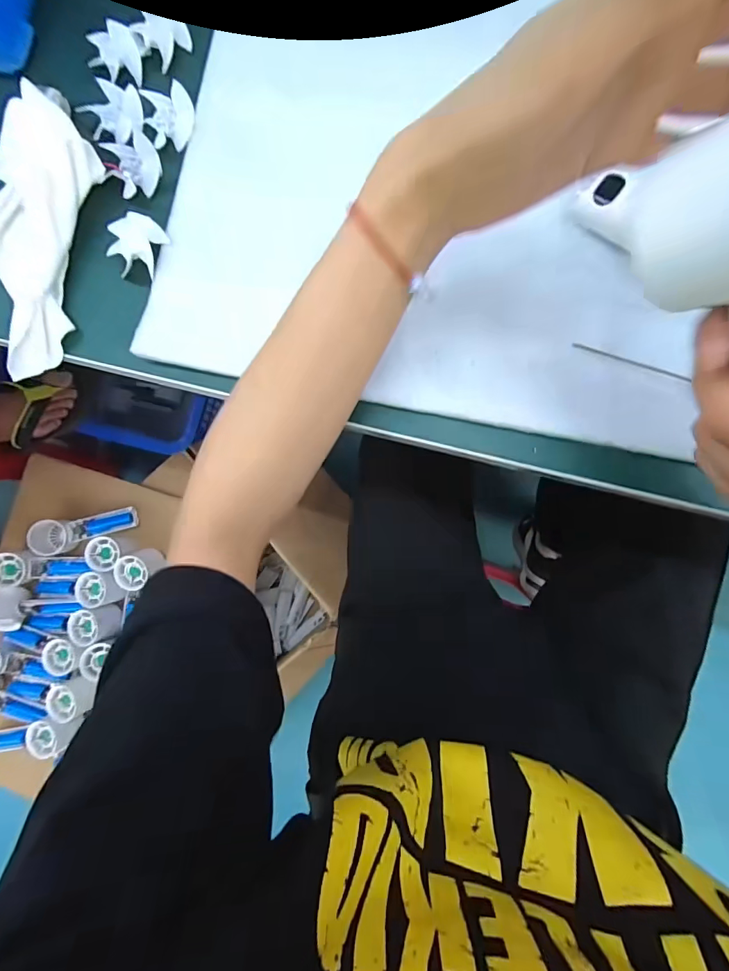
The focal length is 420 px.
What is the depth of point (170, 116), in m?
0.279
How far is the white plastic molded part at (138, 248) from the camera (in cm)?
27.8
